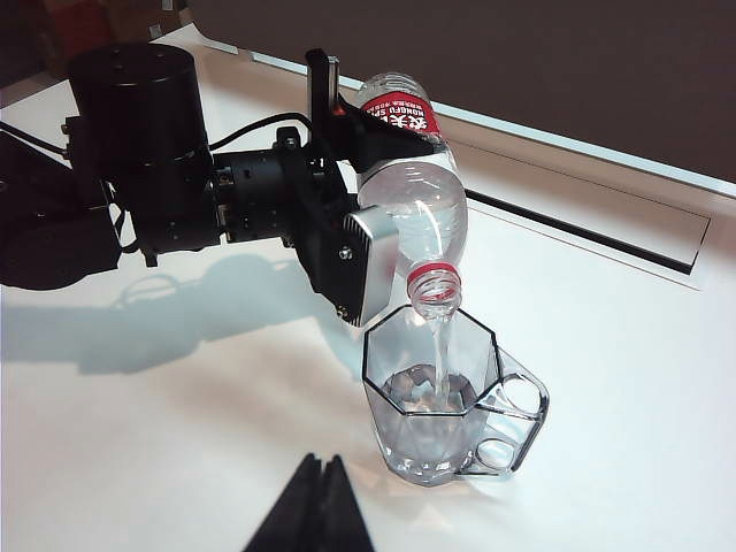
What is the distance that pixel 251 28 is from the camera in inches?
30.90

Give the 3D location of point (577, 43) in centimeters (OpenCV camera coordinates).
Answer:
(20.4, -23.3, 52.9)

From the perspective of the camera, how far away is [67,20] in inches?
94.04

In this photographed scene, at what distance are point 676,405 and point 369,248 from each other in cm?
27.4

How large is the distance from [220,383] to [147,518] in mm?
105

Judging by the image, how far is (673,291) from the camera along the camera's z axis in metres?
0.46

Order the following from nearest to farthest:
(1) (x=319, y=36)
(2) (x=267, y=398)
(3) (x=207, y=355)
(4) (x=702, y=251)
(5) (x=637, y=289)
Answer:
(2) (x=267, y=398)
(3) (x=207, y=355)
(5) (x=637, y=289)
(4) (x=702, y=251)
(1) (x=319, y=36)

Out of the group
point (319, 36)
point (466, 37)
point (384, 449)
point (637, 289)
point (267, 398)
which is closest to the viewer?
point (384, 449)

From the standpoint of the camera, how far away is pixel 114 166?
28.7 cm

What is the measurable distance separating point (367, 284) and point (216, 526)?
0.19 meters

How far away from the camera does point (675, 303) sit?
453mm

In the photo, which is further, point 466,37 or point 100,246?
point 466,37

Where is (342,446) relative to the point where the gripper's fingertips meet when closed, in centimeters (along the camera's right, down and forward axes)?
(-1.4, 8.5, 27.5)

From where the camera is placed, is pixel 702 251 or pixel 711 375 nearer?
pixel 711 375

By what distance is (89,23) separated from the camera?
96.89 inches

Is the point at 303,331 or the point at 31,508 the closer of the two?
the point at 31,508

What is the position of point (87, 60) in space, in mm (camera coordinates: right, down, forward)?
(-147, -110, 269)

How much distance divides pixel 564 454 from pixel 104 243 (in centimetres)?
32.8

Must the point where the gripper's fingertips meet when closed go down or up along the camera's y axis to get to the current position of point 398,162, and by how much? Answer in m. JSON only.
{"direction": "up", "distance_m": 0.106}

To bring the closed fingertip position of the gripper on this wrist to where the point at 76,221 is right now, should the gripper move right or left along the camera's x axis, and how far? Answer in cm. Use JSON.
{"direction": "left", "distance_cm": 16.0}

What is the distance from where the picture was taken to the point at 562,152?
24.48 inches

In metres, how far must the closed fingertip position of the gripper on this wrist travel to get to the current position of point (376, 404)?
0.20

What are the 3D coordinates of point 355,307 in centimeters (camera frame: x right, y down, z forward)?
(-1.1, 1.9, 30.5)

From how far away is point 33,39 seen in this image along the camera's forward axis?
253.7 centimetres

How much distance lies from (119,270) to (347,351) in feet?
0.81

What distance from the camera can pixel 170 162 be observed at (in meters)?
0.29

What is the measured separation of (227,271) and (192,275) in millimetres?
33
